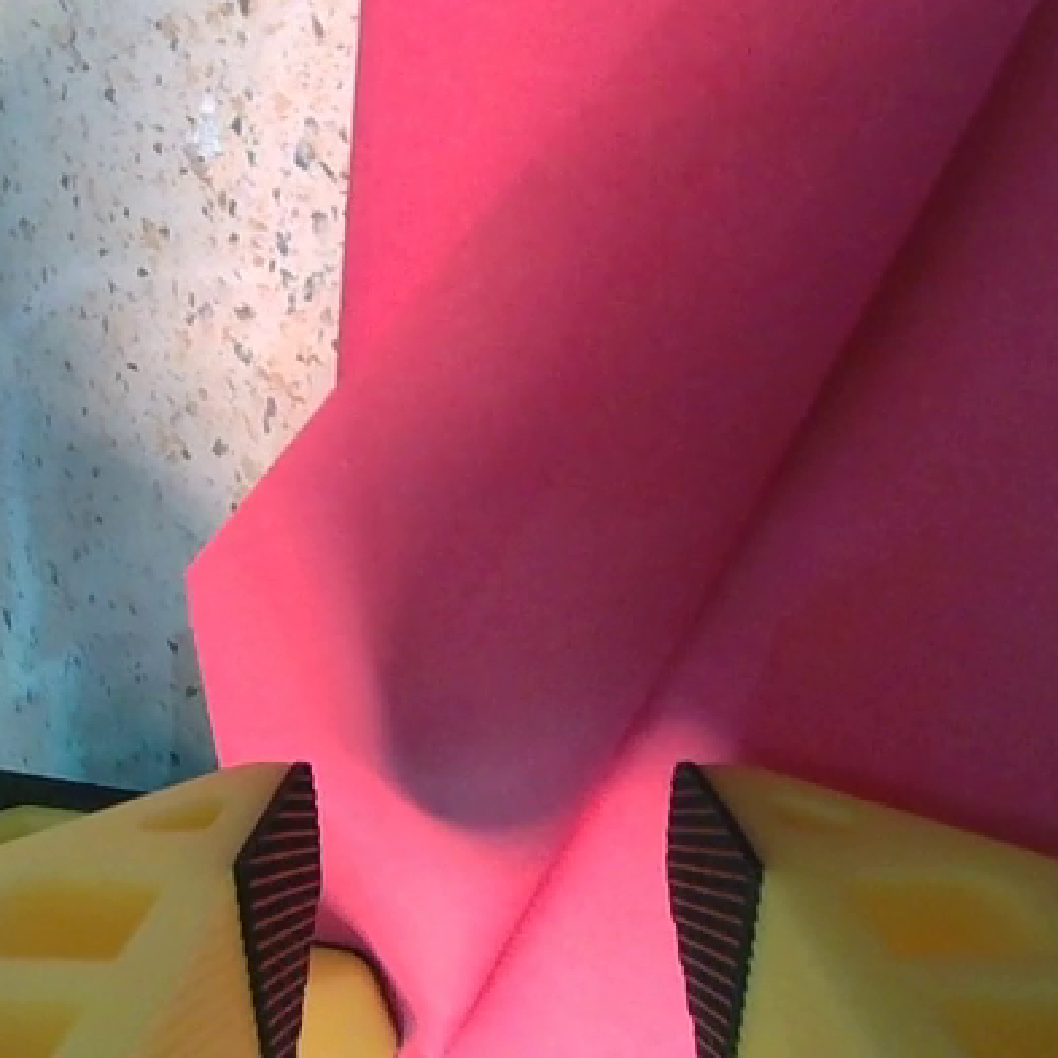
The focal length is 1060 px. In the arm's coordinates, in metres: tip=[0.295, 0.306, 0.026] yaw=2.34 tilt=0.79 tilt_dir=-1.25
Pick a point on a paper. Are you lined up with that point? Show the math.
Paper: at (561, 558)
Where the gripper would land, going straight down: (553, 779)
Gap right in the image: about 0.002 m
Gap up in the image: about 0.023 m
Image right, in the arm's axes = (cos(yaw), sin(yaw)) = (cos(2.34), sin(2.34)) = (-0.696, 0.718)
Image up, in the arm's axes = (-sin(yaw), cos(yaw)) = (-0.718, -0.696)
Move = gap right * image right + gap up * image up = 0.002 * (-0.696, 0.718) + 0.023 * (-0.718, -0.696) = (-0.018, -0.015) m
Target = tip + move = (0.295, 0.306) + (-0.018, -0.015) = (0.277, 0.291) m
Length of the move = sqrt((-0.018)^2 + (-0.015)^2) = 0.023 m
Lined up (within 0.02 m)? 0.023 >= 0.02, so no
